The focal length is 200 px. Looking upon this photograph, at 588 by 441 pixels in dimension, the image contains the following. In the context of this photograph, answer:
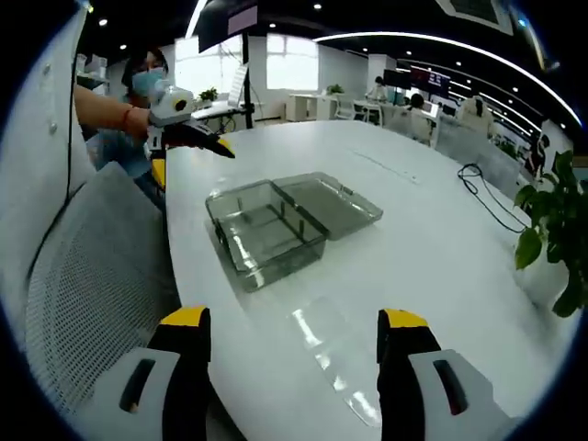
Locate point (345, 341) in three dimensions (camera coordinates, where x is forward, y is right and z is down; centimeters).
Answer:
(16.7, 5.2, 11.9)

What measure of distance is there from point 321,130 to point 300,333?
86.9cm

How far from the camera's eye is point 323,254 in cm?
25.9

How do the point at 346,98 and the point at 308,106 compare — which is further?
the point at 308,106

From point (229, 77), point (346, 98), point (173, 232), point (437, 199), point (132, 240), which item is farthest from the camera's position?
point (229, 77)

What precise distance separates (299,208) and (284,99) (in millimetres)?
5372

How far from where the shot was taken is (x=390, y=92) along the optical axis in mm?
2791

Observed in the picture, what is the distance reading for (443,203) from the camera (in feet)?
1.236

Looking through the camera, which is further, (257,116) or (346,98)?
(257,116)

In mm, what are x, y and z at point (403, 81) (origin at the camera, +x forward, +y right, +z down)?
(2355, 1952, -2567)

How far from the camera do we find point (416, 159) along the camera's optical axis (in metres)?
0.616

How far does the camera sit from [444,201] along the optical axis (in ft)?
1.260

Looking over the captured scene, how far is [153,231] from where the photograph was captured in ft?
0.895

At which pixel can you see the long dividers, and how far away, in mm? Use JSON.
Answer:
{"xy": [335, 357], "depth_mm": 154}

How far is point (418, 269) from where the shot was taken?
0.234 m

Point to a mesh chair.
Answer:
(83, 304)

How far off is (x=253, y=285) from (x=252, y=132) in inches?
29.88

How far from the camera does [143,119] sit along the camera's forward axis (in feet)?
0.809

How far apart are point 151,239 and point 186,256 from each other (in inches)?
3.37
